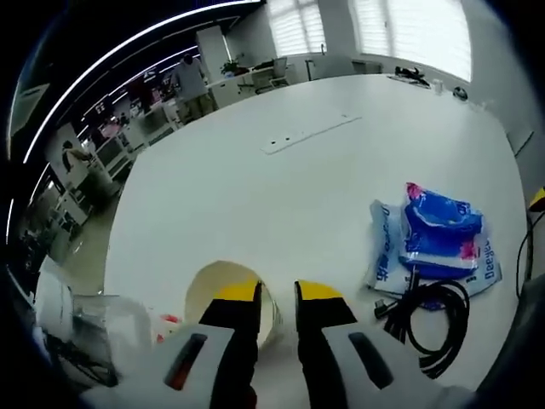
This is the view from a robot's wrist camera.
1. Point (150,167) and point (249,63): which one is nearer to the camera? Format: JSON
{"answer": "point (150,167)"}
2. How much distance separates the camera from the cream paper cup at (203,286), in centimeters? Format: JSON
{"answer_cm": 11.6}
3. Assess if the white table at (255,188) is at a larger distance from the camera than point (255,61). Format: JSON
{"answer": false}
